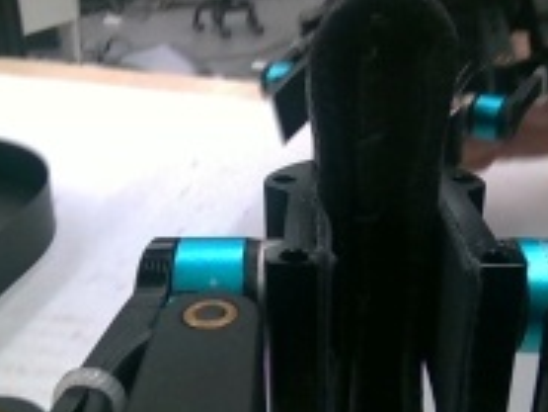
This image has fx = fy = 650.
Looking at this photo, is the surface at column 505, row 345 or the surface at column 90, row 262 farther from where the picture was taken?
the surface at column 90, row 262

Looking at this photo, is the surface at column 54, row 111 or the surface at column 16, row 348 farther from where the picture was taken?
the surface at column 54, row 111

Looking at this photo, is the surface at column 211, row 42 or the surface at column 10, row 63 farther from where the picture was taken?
the surface at column 211, row 42

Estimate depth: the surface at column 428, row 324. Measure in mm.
approx. 90 mm

